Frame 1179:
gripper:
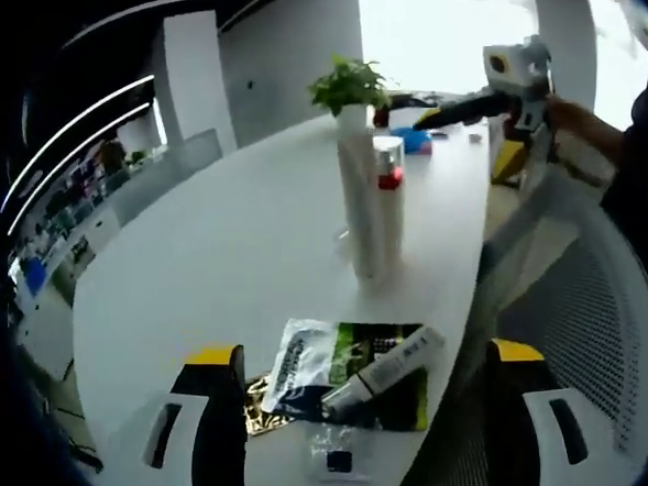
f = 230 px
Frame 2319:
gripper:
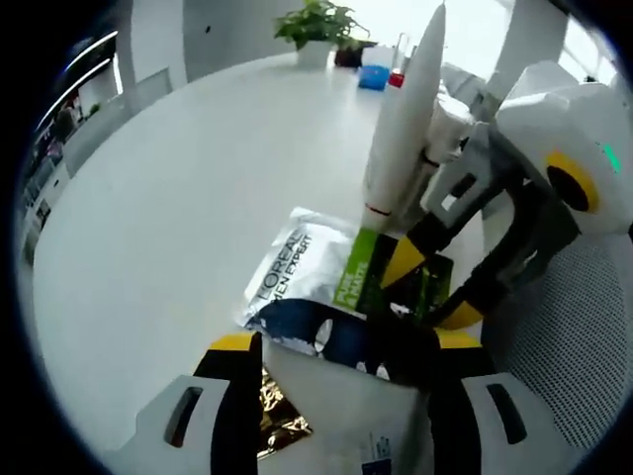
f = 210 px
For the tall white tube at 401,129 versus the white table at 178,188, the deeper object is the white table.
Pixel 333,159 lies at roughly 24.7 cm from the camera.
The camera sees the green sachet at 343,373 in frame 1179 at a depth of 20.4 cm.
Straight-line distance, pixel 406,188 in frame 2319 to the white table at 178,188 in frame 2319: 25.9 cm.
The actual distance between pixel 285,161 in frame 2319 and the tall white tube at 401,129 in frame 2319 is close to 17.1 cm.
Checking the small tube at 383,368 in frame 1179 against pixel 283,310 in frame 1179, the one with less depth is the small tube at 383,368 in frame 1179.
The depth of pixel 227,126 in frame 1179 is 242.9 cm.
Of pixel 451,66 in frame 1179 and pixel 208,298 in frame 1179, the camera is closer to pixel 208,298 in frame 1179.
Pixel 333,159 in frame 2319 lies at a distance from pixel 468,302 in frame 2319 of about 21.5 cm.
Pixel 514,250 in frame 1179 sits 23.7 cm from the camera.
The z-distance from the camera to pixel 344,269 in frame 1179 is 31.9 cm.
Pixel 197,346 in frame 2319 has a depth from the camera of 11.9 cm.
